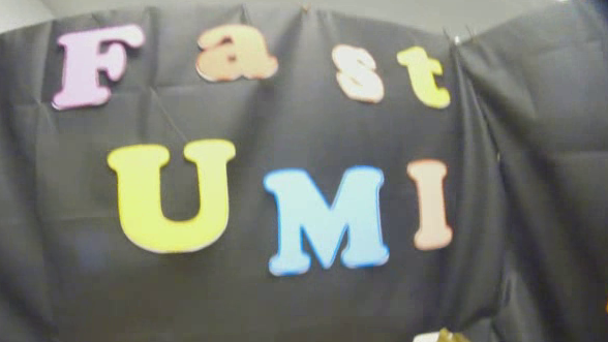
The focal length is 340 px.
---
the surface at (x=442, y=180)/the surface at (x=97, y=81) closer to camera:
The surface at (x=97, y=81).
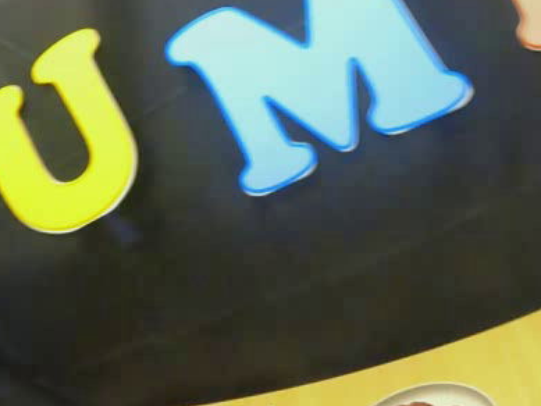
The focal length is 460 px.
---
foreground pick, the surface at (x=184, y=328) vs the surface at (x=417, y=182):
The surface at (x=417, y=182).
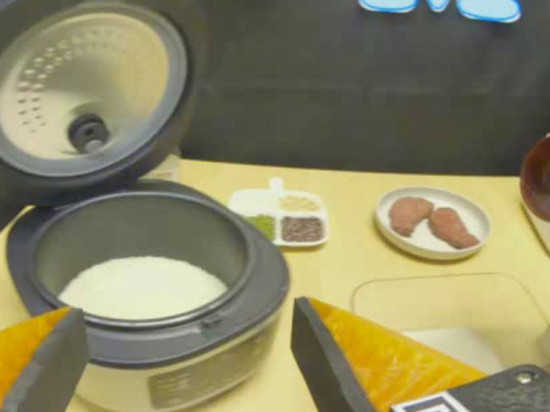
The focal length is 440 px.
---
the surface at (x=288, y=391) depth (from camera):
18 inches.
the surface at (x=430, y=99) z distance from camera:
36 inches.
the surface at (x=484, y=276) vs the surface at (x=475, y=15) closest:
The surface at (x=484, y=276).
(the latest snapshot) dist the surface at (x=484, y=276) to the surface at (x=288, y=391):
15 inches.
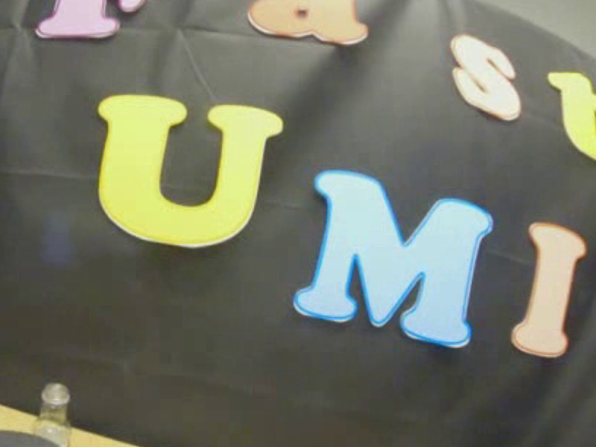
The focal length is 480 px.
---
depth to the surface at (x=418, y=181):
38 inches.
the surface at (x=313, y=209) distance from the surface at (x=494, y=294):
17 inches.
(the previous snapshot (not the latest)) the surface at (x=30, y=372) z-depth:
4 inches.
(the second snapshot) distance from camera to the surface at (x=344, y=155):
24 inches.
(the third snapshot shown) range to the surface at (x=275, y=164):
39 inches.
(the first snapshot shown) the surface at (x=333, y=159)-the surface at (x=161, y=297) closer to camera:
The surface at (x=161, y=297).
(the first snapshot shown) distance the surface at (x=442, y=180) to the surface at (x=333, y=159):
18 inches.
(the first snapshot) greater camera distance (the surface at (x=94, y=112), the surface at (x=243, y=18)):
The surface at (x=243, y=18).
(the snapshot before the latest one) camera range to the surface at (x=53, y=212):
16 inches.
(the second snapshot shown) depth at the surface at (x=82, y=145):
26 inches.
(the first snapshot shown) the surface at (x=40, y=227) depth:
27 inches.
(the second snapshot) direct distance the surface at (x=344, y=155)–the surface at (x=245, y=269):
10 inches.
